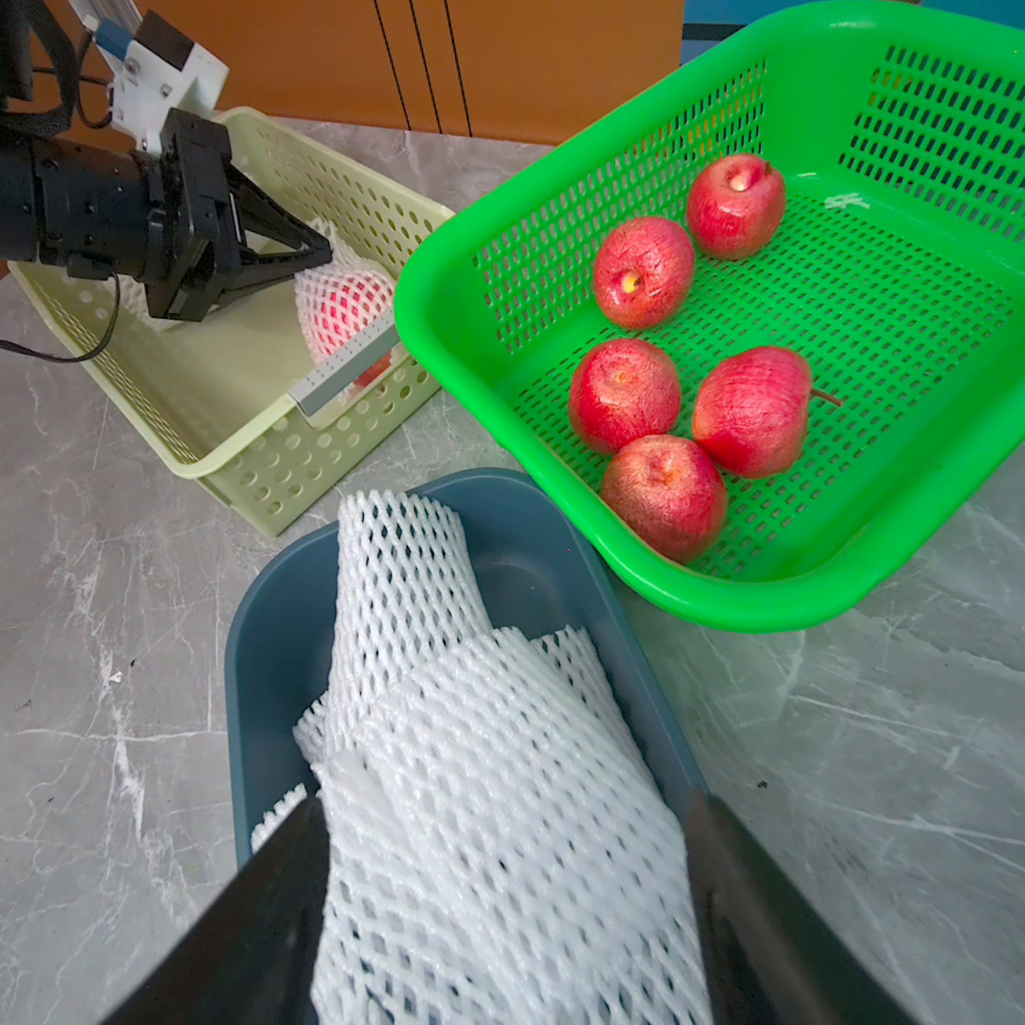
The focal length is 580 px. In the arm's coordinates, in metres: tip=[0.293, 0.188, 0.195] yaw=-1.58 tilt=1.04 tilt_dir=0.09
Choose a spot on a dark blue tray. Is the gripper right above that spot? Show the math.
Dark blue tray: pixel (540, 571)
Spot straight below the gripper: (565, 861)
Error right in the picture ~ -0.014 m
Error up in the picture ~ 0.131 m
Picture right, in the arm's axes = (cos(yaw), sin(yaw)) = (cos(-1.58), sin(-1.58)) = (-0.009, -1.000)
Picture up, in the arm's axes = (-sin(yaw), cos(yaw)) = (1.000, -0.009)
Move = error right * picture right + error up * picture up = -0.014 * (-0.009, -1.000) + 0.131 * (1.000, -0.009) = (0.131, 0.013) m
New position = tip + move = (0.293, 0.188) + (0.131, 0.013) = (0.424, 0.201) m
Distance to move = sqrt(0.131**2 + 0.013**2) = 0.132 m
Lined up (within 0.02 m)? 0.132 >= 0.02, so no
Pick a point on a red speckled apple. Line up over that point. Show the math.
Red speckled apple: pixel (740, 190)
Spot straight below the gripper: (565, 861)
Error right in the picture ~ 0.126 m
Error up in the picture ~ 0.345 m
Picture right, in the arm's axes = (cos(yaw), sin(yaw)) = (cos(-1.58), sin(-1.58)) = (-0.009, -1.000)
Picture up, in the arm's axes = (-sin(yaw), cos(yaw)) = (1.000, -0.009)
Move = error right * picture right + error up * picture up = 0.126 * (-0.009, -1.000) + 0.345 * (1.000, -0.009) = (0.344, -0.129) m
New position = tip + move = (0.293, 0.188) + (0.344, -0.129) = (0.637, 0.059) m
Distance to move = sqrt(0.344**2 + (-0.129)**2) = 0.367 m
Lined up before moving (within 0.02 m)? 0.367 >= 0.02, so no
